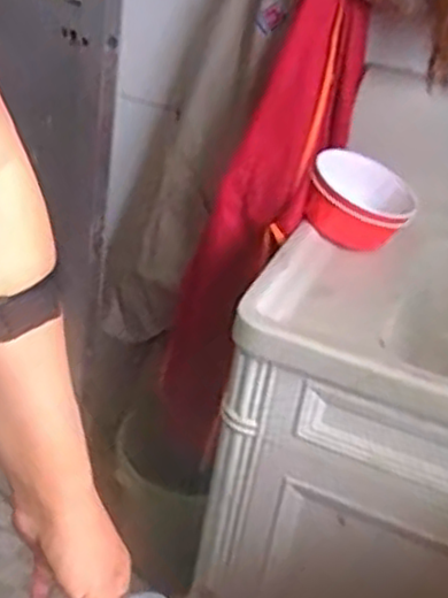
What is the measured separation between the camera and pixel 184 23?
1.31m

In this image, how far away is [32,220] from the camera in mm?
469

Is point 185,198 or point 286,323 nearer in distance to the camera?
point 286,323

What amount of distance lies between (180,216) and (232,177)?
15.3cm

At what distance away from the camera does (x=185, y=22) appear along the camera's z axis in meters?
1.30

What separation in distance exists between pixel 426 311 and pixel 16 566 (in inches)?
33.18

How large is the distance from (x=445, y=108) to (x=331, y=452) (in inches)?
21.16

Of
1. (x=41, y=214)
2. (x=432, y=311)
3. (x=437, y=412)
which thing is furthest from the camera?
(x=432, y=311)

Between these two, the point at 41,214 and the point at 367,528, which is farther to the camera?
the point at 367,528

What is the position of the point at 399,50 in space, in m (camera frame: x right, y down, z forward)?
(0.240, -0.343, 1.153)

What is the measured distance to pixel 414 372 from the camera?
34.70 inches

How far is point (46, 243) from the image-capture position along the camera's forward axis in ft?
1.59

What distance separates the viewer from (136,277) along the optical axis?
4.692ft

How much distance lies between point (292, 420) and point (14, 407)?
500 millimetres

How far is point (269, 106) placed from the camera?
1.15 m

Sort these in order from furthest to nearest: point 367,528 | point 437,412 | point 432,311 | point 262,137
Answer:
1. point 432,311
2. point 262,137
3. point 367,528
4. point 437,412

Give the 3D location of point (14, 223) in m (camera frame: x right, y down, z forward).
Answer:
(-0.118, -0.043, 0.461)

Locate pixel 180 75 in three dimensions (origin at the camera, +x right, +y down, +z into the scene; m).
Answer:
(-0.069, -0.358, 1.319)

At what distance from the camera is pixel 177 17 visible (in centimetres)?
131.8

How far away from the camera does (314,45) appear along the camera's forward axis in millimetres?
1099

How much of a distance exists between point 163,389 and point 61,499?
0.87 meters

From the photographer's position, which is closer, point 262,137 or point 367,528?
point 367,528

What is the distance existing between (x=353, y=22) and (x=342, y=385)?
0.57 metres
